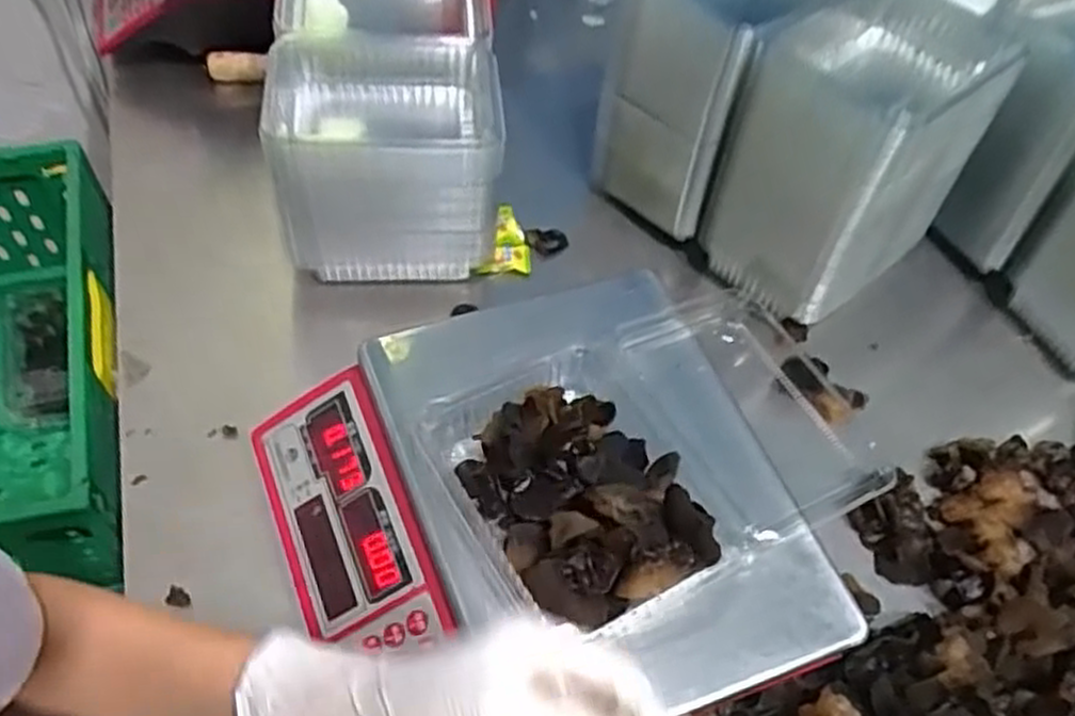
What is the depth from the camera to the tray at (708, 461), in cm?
50.2
